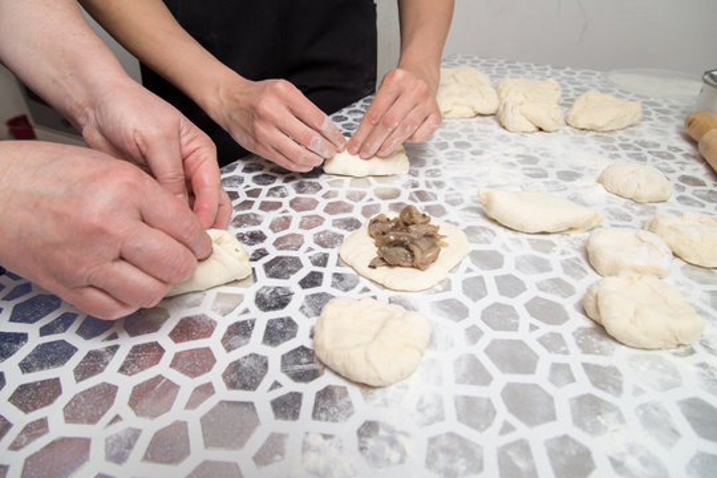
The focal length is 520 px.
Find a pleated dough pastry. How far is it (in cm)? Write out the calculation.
Position in the image: (217, 264)
Edges: (166, 296), (240, 246)
Apparent span = √((240 - 166)² + (296 - 246)²) = 89 px
Real span ≈ 7.5 cm
Depth = focal length · real span / apparent span = 520 · 7.5 / 89 = 43.8 cm
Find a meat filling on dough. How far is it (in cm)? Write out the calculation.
Position in the image: (405, 239)
Edges: (369, 234), (444, 244)
Apparent span = √((444 - 369)² + (244 - 234)²) = 76 px
Real span ≈ 6.7 cm
Depth = focal length · real span / apparent span = 520 · 6.7 / 76 = 45.8 cm
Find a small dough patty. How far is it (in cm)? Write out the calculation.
Position in the image: (643, 312)
Edges: (586, 295), (703, 329)
Apparent span = √((703 - 586)² + (329 - 295)²) = 122 px
Real span ≈ 9.3 cm
Depth = focal length · real span / apparent span = 520 · 9.3 / 122 = 39.6 cm
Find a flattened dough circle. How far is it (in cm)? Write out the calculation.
Position in the image: (371, 340)
Edges: (314, 331), (424, 348)
Apparent span = √((424 - 314)² + (348 - 331)²) = 111 px
Real span ≈ 8.2 cm
Depth = focal length · real span / apparent span = 520 · 8.2 / 111 = 38.4 cm
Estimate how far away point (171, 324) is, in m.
0.410
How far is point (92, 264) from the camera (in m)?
0.333
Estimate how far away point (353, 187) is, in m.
0.572
